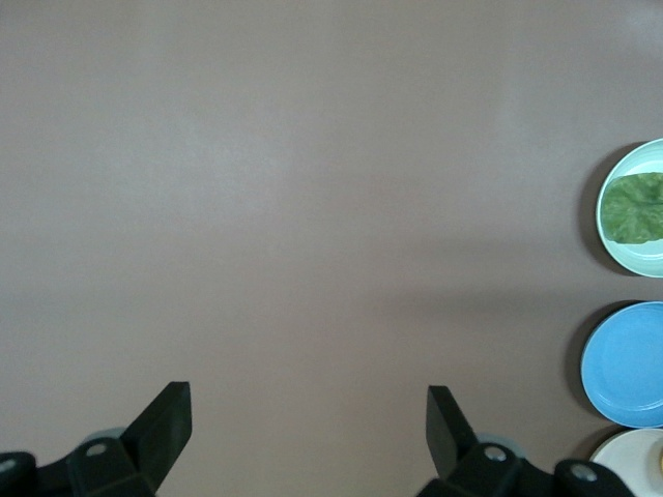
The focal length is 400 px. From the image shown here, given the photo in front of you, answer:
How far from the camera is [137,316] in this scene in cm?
62.3

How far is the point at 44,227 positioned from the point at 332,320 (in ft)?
1.518

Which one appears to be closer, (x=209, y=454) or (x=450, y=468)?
(x=450, y=468)

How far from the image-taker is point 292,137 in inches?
22.98

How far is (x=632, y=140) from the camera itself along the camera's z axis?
1.886 feet

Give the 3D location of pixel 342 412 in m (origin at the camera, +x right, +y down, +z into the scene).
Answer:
(0.012, 0.254, 0.637)

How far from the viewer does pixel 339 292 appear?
0.612 m

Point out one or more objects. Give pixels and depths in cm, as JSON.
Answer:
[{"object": "blue plate", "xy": [626, 362], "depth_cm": 60.8}, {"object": "crinkled green lettuce", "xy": [634, 207], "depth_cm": 57.8}, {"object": "mint green plate", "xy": [641, 261], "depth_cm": 59.0}]

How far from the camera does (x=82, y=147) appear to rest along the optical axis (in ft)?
1.940

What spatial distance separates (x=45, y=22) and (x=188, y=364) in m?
0.542

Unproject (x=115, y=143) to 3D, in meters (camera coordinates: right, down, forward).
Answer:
(-0.325, -0.162, 0.590)

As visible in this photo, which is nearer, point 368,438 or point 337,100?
point 337,100

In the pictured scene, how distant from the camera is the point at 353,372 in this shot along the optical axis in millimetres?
628

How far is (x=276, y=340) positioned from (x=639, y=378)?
1.843ft

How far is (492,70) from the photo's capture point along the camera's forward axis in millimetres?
566

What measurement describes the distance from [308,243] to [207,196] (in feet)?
0.543

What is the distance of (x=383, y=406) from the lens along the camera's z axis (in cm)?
63.4

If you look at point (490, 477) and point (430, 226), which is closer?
point (490, 477)
